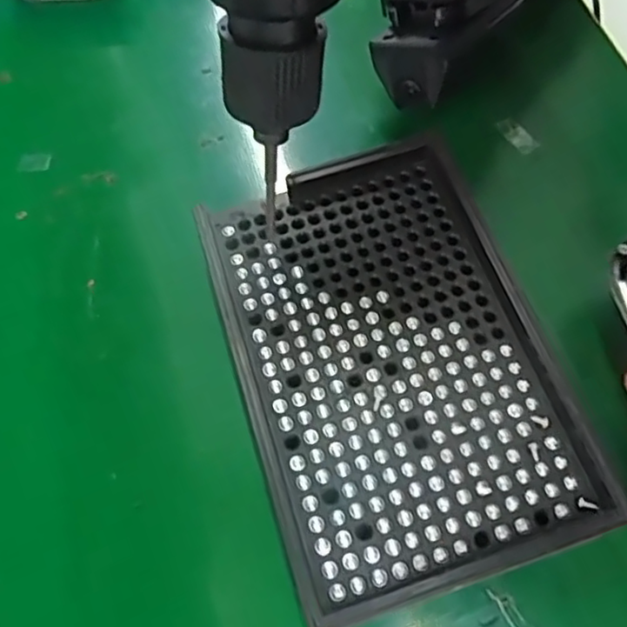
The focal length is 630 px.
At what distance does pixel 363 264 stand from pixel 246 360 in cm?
5.0

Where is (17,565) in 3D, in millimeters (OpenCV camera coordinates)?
(-91, 76, 199)

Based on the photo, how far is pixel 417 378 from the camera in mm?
195

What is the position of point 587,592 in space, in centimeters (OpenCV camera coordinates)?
(8.0, 8.0, 18.7)

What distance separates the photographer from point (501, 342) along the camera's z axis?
197 mm

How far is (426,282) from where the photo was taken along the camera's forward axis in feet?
0.68

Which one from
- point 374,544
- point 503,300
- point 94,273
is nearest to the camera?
point 374,544

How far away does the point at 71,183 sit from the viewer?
25.0 centimetres

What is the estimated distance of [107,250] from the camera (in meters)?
0.24

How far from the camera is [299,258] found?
21.4cm

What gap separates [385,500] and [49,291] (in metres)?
0.14

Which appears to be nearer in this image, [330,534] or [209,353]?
[330,534]

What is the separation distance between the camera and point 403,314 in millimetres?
204

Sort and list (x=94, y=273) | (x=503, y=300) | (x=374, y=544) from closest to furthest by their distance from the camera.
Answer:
1. (x=374, y=544)
2. (x=503, y=300)
3. (x=94, y=273)

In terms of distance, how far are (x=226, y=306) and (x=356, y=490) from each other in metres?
0.07

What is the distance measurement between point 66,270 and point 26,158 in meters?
0.06

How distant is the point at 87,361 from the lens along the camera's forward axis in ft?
0.72

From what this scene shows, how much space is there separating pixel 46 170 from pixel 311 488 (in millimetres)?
167

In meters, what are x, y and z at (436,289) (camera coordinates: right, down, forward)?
(0.040, -0.009, 0.206)

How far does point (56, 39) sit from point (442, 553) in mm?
267

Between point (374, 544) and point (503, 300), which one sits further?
point (503, 300)

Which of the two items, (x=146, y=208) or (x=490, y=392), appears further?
(x=146, y=208)

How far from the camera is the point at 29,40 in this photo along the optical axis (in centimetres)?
28.5
